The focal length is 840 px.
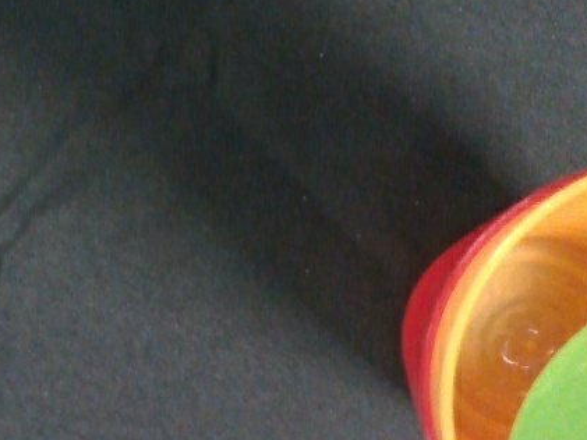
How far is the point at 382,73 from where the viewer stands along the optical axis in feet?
0.763

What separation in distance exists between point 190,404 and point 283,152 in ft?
0.241

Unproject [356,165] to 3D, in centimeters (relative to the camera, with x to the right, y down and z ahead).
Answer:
(1.7, -1.5, 23.1)

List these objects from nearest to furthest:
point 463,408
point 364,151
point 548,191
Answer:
point 548,191
point 463,408
point 364,151

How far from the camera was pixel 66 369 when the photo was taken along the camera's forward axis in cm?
22.7

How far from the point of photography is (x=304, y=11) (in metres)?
0.232

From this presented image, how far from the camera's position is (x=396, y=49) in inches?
9.17

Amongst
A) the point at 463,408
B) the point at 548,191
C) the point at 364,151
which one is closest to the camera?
the point at 548,191

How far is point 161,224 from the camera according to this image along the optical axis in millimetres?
229

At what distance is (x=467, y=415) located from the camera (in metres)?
0.210

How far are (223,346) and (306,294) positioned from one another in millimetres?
26

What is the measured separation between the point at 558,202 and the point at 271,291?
0.111 meters

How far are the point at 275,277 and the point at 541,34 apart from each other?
3.80 inches

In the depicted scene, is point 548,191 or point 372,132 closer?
point 548,191

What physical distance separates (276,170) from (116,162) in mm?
44

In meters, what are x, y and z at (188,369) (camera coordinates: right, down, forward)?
(-0.028, 0.041, 0.228)

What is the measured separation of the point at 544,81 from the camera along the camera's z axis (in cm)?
23.4

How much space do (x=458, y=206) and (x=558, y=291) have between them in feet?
0.114

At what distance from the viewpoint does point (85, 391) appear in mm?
227

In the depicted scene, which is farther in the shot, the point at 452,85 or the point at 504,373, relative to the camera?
the point at 452,85

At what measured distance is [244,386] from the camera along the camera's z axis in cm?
22.9

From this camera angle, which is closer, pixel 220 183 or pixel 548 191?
pixel 548 191

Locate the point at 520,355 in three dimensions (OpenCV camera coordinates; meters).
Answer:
(0.056, 0.034, 0.213)
